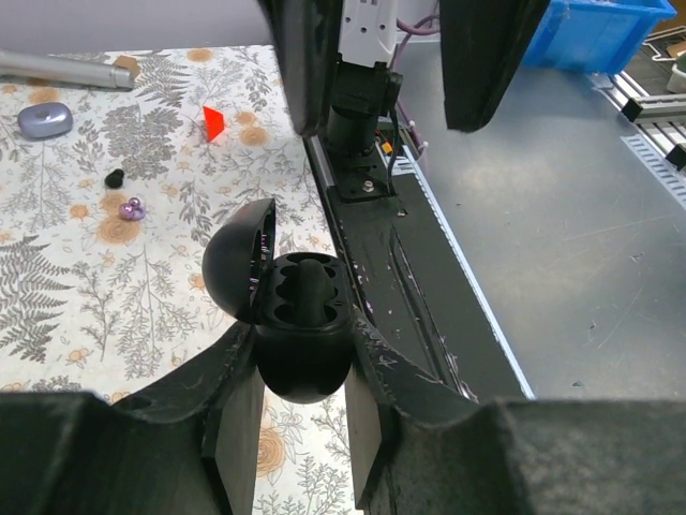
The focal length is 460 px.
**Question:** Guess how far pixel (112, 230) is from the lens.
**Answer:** about 19.5 inches

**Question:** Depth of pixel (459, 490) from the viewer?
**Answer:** about 1.8 inches

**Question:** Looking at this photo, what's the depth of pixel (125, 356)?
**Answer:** about 16.3 inches

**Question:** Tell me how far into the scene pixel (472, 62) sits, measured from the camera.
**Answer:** about 4.4 inches

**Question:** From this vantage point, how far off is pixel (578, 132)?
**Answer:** about 28.0 inches

